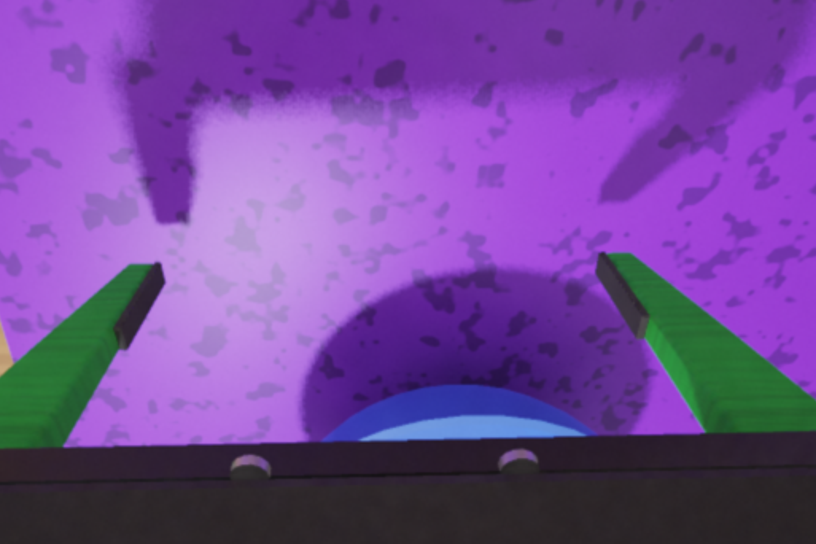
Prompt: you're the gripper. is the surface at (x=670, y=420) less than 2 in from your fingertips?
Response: no

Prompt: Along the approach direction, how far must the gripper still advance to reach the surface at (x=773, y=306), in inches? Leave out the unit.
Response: 0.7

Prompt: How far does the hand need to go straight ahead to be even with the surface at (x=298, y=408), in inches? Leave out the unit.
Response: 0.6

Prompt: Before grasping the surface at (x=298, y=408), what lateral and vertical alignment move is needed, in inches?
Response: 1.0 left, 2.5 down

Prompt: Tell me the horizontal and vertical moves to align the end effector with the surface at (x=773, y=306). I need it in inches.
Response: 4.5 right, 1.0 down

